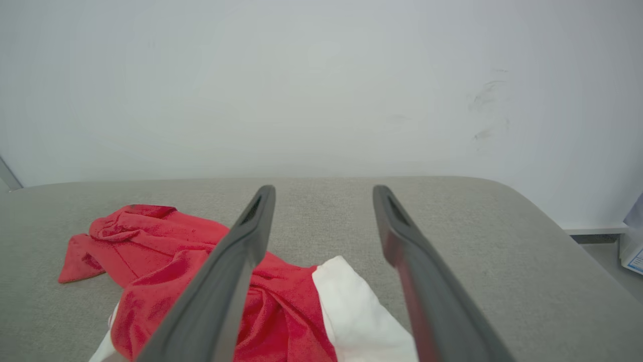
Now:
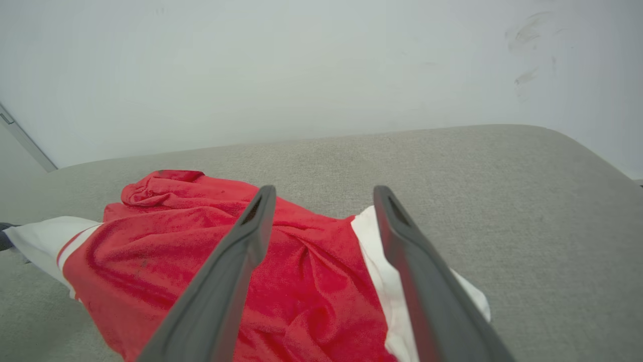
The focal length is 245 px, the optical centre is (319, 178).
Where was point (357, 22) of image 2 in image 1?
[336, 76]
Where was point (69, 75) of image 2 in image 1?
[49, 94]
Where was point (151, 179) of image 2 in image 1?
[122, 214]
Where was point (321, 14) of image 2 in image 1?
[304, 65]
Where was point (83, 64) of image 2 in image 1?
[66, 85]
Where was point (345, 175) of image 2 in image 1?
[314, 219]
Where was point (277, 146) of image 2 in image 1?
[253, 184]
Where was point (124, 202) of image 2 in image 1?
[92, 236]
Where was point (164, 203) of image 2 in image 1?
[133, 239]
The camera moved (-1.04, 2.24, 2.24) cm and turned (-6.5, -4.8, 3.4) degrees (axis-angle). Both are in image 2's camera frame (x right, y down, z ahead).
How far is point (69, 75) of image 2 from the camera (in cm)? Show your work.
Match in image 1: (49, 94)
Lens distortion: too large to triangulate
Estimated depth ≈ 59.7 cm
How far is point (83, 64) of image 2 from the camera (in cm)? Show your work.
Match in image 1: (66, 85)
Lens distortion: too large to triangulate
Estimated depth ≈ 57.6 cm
